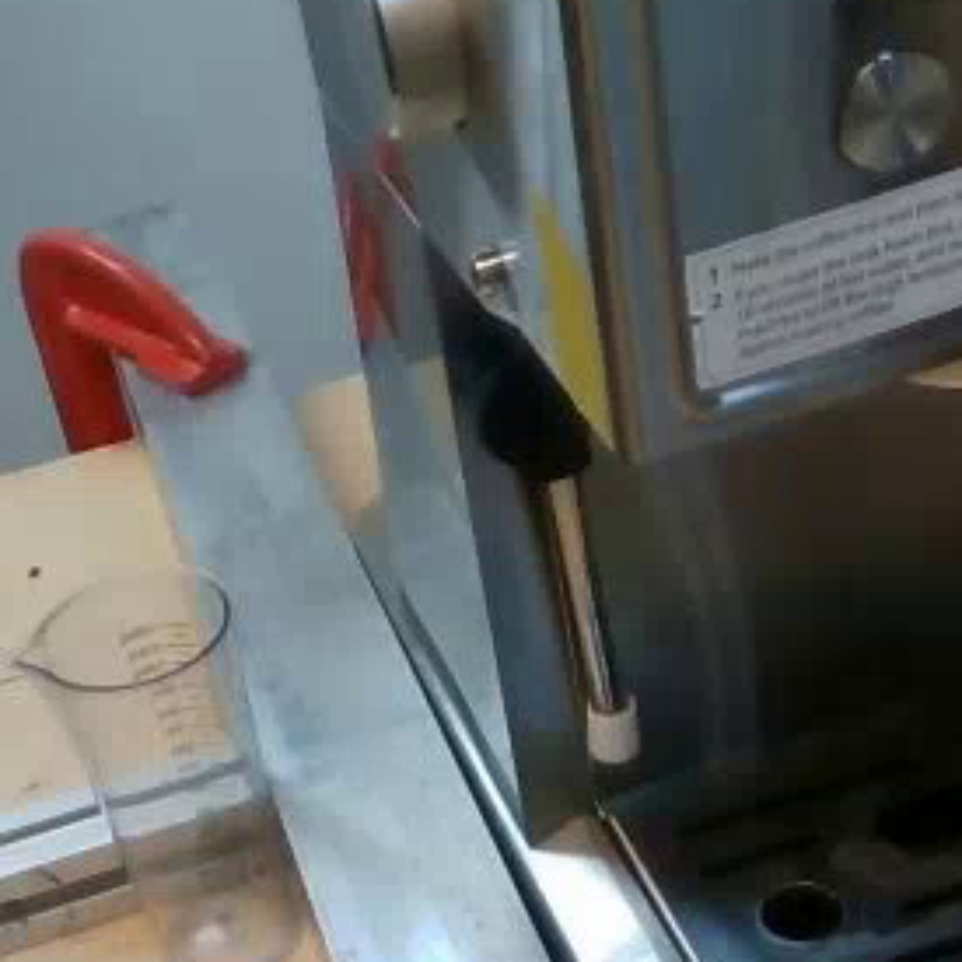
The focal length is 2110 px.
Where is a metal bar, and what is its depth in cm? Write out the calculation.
Pixel: (365, 781)
Edge pixels: (299, 870), (478, 809)
Size in the image = √((478 − 299)² + (870 − 809)²) = 189 px
Real size ≈ 5.0 cm
Depth = focal length × real size / size in the image = 2110 × 5.0 / 189 = 55.8 cm
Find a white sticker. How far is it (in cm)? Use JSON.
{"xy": [890, 257], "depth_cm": 34.7}
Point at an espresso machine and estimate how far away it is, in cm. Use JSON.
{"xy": [890, 47], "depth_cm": 32.5}
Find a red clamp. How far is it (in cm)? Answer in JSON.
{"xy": [103, 327], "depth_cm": 81.0}
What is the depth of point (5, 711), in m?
0.722
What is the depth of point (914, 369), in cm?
36.1
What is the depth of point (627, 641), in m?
0.521
